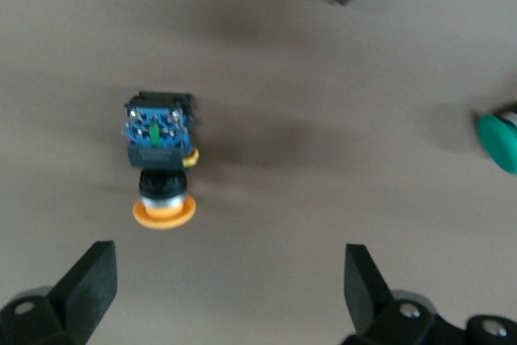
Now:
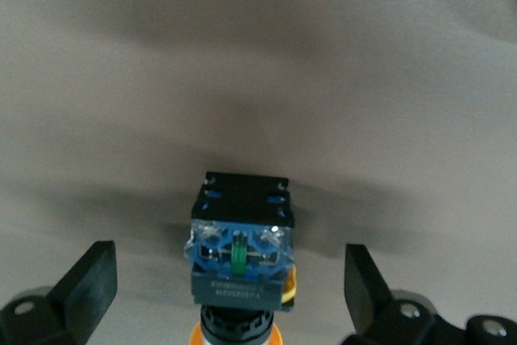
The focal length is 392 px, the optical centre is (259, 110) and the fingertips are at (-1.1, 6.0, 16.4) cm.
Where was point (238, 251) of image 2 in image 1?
[153, 128]
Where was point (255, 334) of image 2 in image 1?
[171, 188]
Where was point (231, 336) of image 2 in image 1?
[155, 189]
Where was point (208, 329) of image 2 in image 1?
[142, 189]
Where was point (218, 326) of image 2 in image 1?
[147, 184]
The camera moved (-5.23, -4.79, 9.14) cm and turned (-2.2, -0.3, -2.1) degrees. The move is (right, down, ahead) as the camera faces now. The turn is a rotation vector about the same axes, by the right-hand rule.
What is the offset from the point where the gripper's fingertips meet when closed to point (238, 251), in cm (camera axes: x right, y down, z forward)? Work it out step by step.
In image 1: (153, 128)
Lens distortion: small
Without the rotation = (153, 128) rotated by (2.2, 0.3, 2.1) degrees = (155, 109)
Disparity in y = 109 - 251 = -142 px
Pixels from centre = 109 - 110 = -1 px
Depth = (focal length * move down - pixels from centre * move ahead) / disparity = (392 * (-4.79) - (-1) * 9.14) / (-142) = (-1877.68 - (-9.14)) / (-142) = -1868.54 / (-142) = 13.2 cm
Right of the camera = (x - centre x) * depth / focal length = (238 - 259) * 13.2 / 392 = -0.7 cm
Down from the camera = (y - centre y) * depth / focal length = (251 - 110) * 13.2 / 392 = 4.7 cm
From the fingertips = (right, down, depth) - fingertips = (-0.7, 4.7, 13.2) - (-1.1, 6.0, 16.4) = (0.4, -1.3, -3.2) cm
If I closed now, would that point be between the fingertips? maybe
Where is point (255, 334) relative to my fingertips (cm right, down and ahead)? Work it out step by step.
In image 1: (171, 188)
Lens distortion: small
Without the rotation = (171, 188) rotated by (2.2, 0.3, 2.1) degrees = (171, 169)
Disparity in y = 169 - 334 = -165 px
Pixels from centre = 169 - 110 = 59 px
Depth = (focal length * move down - pixels from centre * move ahead) / disparity = (392 * (-4.79) - 59 * 9.14) / (-165) = (-1877.68 - 539.26) / (-165) = -2416.94 / (-165) = 14.6 cm
Right of the camera = (x - centre x) * depth / focal length = (255 - 259) * 14.6 / 392 = -0.1 cm
Down from the camera = (y - centre y) * depth / focal length = (334 - 110) * 14.6 / 392 = 8.3 cm
From the fingertips = (right, down, depth) - fingertips = (-0.1, 8.3, 14.6) - (-1.1, 6.0, 16.4) = (1.0, 2.3, -1.8) cm
If I closed now, would that point be between the fingertips? no
